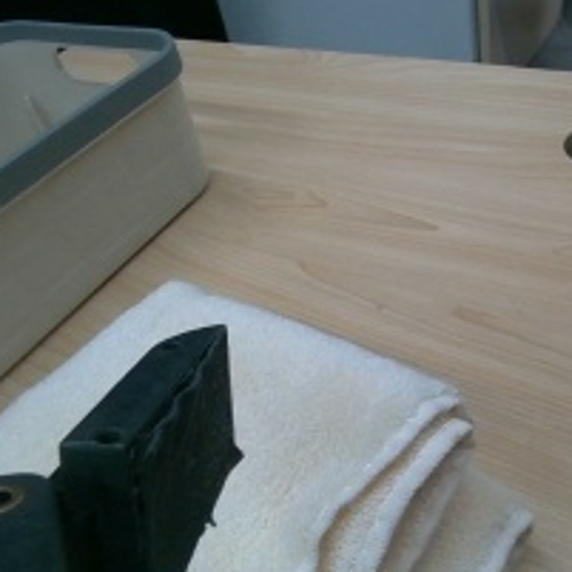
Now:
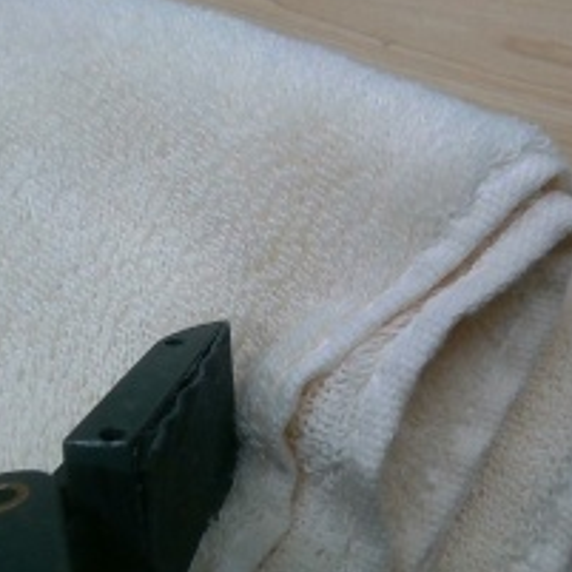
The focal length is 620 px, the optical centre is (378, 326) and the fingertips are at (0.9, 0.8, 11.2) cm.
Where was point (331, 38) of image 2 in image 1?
[344, 305]
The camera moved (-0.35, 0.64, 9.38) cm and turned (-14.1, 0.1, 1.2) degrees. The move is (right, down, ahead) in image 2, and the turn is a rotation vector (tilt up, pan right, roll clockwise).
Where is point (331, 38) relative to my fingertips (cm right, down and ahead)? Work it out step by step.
Same point in image 1: (344, 305)
Lens distortion: small
With the camera's turn undone = (344, 305) rotated by (14.1, -0.1, -1.2) degrees = (339, 149)
Shift in y = 149 - 38 = 111 px
Pixels from centre = 149 - 326 = -177 px
Depth = (focal length * move down - pixels from centre * move ahead) / shift = (620 * 0.64 - (-177) * 9.38) / 111 = (396.8 - (-1660.26)) / 111 = 2057.06 / 111 = 18.5 cm
Right of the camera = (x - centre x) * depth / focal length = (331 - 378) * 18.5 / 620 = -1.4 cm
Down from the camera = (y - centre y) * depth / focal length = (38 - 326) * 18.5 / 620 = -8.6 cm
Offset = (right, down, depth) - fingertips = (-1.4, -8.6, 18.5) - (0.9, 0.8, 11.2) = (-2.3, -9.4, 7.3) cm
Between the fingers? no
